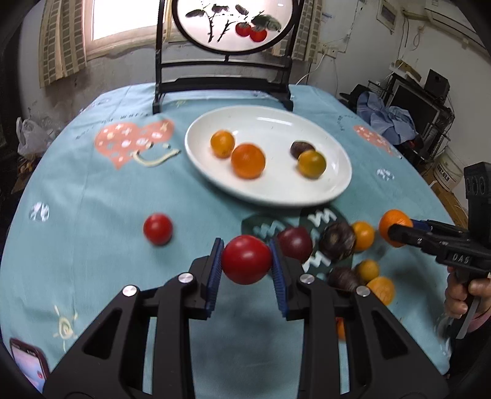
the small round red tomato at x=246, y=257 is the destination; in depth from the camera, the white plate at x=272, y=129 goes closer
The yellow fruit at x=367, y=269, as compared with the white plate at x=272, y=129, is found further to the right in the image.
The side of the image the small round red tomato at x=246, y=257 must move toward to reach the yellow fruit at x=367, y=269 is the right.
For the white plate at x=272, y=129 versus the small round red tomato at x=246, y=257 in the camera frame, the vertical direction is up.
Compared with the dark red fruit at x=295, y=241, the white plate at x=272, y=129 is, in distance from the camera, farther.
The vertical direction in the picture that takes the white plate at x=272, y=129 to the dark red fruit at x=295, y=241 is down.
